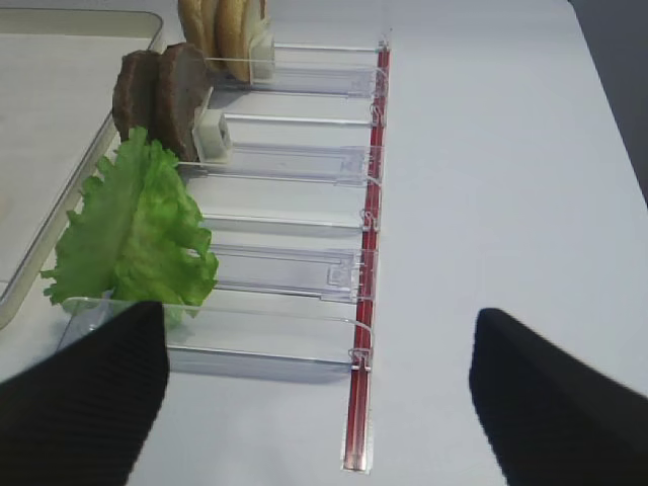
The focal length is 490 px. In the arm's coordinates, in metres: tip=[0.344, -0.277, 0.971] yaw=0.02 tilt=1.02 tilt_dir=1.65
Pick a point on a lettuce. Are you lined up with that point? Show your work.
Lettuce: at (133, 238)
Where the gripper would land if it went straight down: (354, 472)
Offset right in the image ≈ -0.124 m
Offset up in the image ≈ 0.115 m
Image right, in the arm's axes = (cos(yaw), sin(yaw)) = (cos(0.02), sin(0.02)) = (1.000, 0.020)
Image up, in the arm's axes = (-sin(yaw), cos(yaw)) = (-0.020, 1.000)
Move = offset right · image right + offset up · image up = -0.124 · (1.000, 0.020) + 0.115 · (-0.020, 1.000) = (-0.126, 0.113) m
New position = tip + move = (0.344, -0.277) + (-0.126, 0.113) = (0.218, -0.164) m
Distance to move = √((-0.126)² + 0.113²) = 0.169 m
Lined up (within 0.02 m)? 0.169 ≥ 0.02, so no
